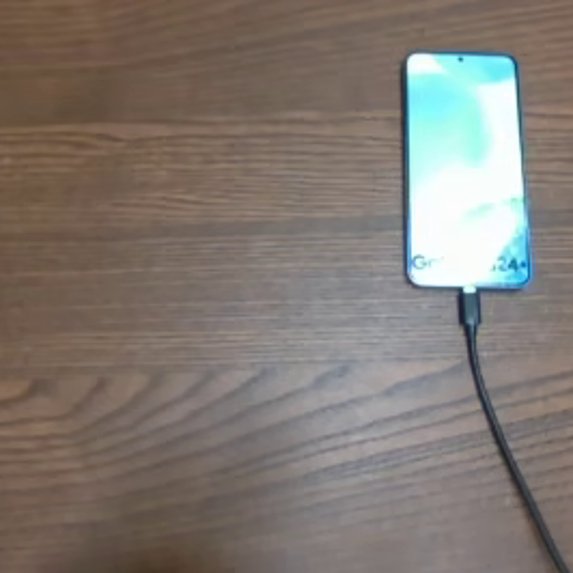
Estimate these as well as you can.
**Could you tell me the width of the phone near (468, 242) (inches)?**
Just about 2.9 in.

